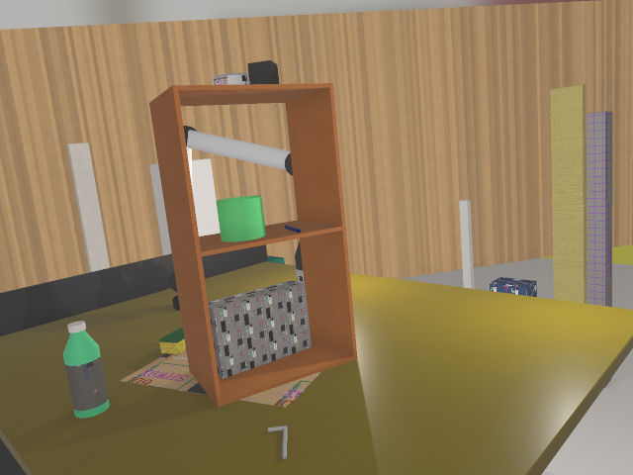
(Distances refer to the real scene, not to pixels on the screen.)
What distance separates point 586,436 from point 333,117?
1857 millimetres

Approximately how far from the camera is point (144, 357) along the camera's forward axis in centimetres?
117.6

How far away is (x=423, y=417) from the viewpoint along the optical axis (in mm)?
798

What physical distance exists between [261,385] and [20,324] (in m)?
0.978

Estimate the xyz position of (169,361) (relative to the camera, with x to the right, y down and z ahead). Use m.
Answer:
(-0.346, 0.292, 1.135)

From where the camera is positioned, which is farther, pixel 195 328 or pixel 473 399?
pixel 195 328

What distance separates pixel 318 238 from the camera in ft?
3.579

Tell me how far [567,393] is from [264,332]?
58.6 centimetres

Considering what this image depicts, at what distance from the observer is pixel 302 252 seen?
117.6 cm

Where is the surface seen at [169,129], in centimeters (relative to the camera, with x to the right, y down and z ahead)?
(-26.5, -19.5, 86.8)

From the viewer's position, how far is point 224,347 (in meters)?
0.987

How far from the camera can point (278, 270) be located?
197.0cm

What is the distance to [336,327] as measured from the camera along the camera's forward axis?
1.086 metres

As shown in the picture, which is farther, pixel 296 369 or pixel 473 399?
pixel 296 369

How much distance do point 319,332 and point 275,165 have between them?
1.606 ft

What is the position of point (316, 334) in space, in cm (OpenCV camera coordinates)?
(-0.1, 24.0, 118.5)

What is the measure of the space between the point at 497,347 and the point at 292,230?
20.05 inches

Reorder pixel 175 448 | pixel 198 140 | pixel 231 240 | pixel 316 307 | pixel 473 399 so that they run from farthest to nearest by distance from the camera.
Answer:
1. pixel 198 140
2. pixel 316 307
3. pixel 231 240
4. pixel 473 399
5. pixel 175 448

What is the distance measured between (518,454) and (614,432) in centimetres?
173.0

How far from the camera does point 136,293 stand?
1.755 metres

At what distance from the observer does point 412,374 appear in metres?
0.951

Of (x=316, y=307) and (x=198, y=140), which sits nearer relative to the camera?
(x=316, y=307)

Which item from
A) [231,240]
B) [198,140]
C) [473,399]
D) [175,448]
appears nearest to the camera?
[175,448]
